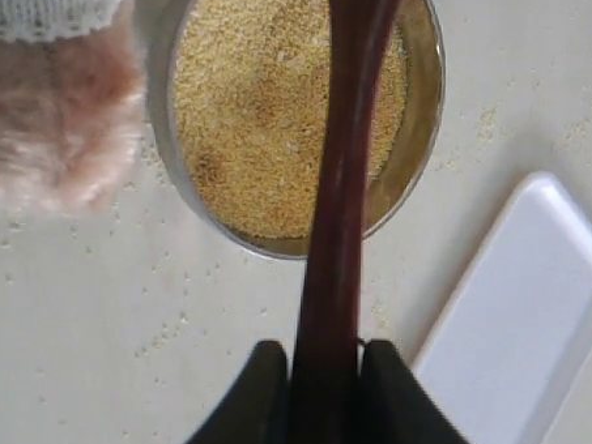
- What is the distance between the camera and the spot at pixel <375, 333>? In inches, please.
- approx. 16.0 inches
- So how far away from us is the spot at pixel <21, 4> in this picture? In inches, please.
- approx. 5.8 inches
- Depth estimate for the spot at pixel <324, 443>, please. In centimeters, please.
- approx. 10.2 centimeters
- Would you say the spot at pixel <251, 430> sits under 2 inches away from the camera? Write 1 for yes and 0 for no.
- 0
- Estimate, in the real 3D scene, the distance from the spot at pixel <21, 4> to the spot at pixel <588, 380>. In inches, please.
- approx. 22.5 inches
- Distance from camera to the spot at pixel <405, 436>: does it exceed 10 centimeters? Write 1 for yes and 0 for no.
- 0
